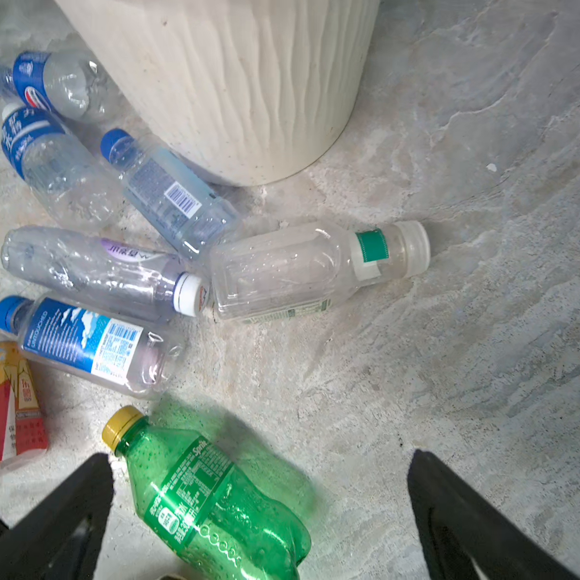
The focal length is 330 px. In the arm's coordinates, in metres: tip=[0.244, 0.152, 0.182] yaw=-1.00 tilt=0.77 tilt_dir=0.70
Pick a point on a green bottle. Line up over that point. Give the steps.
Green bottle: pixel (234, 532)
Spot straight below the gripper: (283, 419)
Offset right in the image: about -0.031 m
Offset up in the image: about -0.057 m
Image right, in the arm's axes = (cos(yaw), sin(yaw)) = (cos(-1.00), sin(-1.00)) = (0.540, -0.841)
Image up, in the arm's axes = (-sin(yaw), cos(yaw)) = (0.841, 0.540)
Move = offset right * image right + offset up * image up = -0.031 * (0.540, -0.841) + (-0.057) * (0.841, 0.540) = (-0.065, -0.005) m
Target = tip + move = (0.244, 0.152) + (-0.065, -0.005) = (0.179, 0.147) m
Length of the move = sqrt((-0.065)^2 + (-0.005)^2) = 0.065 m
Already lined up (within 0.02 m)? 0.065 >= 0.02, so no
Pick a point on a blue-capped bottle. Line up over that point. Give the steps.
Blue-capped bottle: pixel (192, 216)
Spot straight below the gripper: (283, 419)
Offset right in the image: about -0.065 m
Offset up in the image: about 0.145 m
Image right, in the arm's axes = (cos(yaw), sin(yaw)) = (cos(-1.00), sin(-1.00)) = (0.540, -0.841)
Image up, in the arm's axes = (-sin(yaw), cos(yaw)) = (0.841, 0.540)
Move = offset right * image right + offset up * image up = -0.065 * (0.540, -0.841) + 0.145 * (0.841, 0.540) = (0.087, 0.133) m
Target = tip + move = (0.244, 0.152) + (0.087, 0.133) = (0.331, 0.285) m
Length of the move = sqrt(0.087^2 + 0.133^2) = 0.159 m
Already lined up (within 0.02 m)? 0.159 >= 0.02, so no
